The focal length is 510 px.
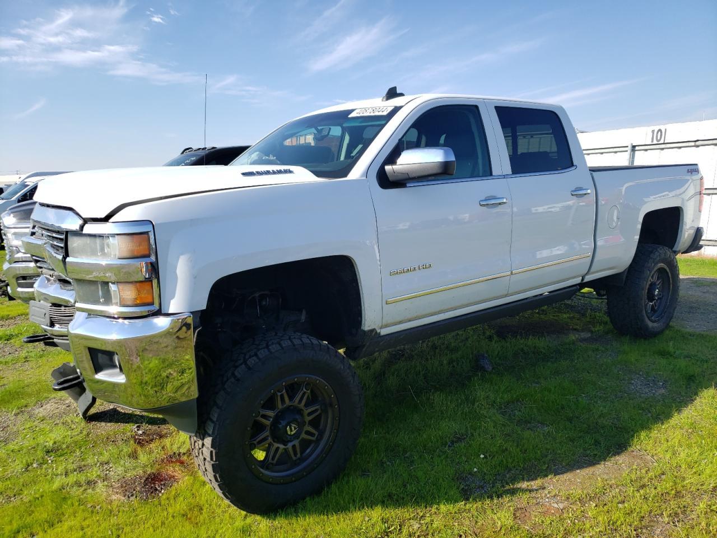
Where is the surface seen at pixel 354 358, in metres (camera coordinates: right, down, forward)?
(-0.03, 0.55, 3.13)

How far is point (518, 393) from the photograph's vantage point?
373 centimetres

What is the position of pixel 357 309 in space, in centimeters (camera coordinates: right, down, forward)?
(0, 23, 289)

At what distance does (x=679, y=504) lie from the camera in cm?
253

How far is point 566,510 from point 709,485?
0.83 m

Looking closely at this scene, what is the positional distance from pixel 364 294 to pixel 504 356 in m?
2.28

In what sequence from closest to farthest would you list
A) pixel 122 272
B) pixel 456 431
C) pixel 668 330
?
pixel 122 272 → pixel 456 431 → pixel 668 330

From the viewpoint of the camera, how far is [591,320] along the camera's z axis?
5703 millimetres

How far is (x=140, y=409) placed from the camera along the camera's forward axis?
7.21 feet

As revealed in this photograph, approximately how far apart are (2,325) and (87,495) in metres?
4.15

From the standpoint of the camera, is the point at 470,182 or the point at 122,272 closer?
the point at 122,272

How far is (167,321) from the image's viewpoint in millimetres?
2133

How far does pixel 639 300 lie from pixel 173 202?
426cm

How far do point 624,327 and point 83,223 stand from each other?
4.65 meters

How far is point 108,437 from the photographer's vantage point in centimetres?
330

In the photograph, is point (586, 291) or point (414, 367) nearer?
point (414, 367)

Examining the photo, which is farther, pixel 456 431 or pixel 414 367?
pixel 414 367

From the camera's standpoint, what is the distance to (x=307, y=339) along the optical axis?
2607 mm

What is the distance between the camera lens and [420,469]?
9.25 ft

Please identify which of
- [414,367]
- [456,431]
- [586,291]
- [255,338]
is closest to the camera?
[255,338]

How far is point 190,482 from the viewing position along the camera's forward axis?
2801 millimetres

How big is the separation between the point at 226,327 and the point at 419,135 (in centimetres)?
171

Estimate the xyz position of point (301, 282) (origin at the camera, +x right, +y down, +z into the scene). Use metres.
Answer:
(-0.34, 0.08, 3.02)
